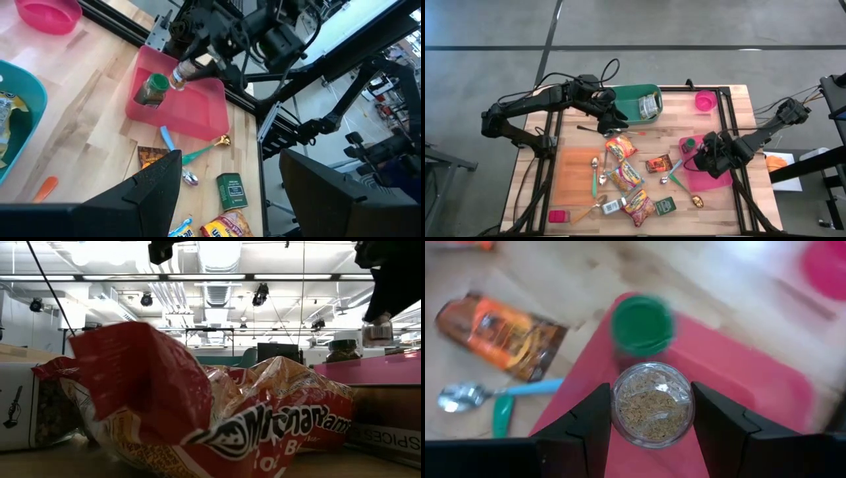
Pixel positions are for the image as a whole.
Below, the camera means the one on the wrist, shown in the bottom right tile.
more distant of the orange snack packet @ (503,336) / the green-lidded jar @ (642,325): The orange snack packet.
the orange snack packet @ (503,336) grasp width: 69 millimeters.
the wooden desk @ (556,274) to the blue-handled spoon @ (469,396) dist: 176 millimeters.
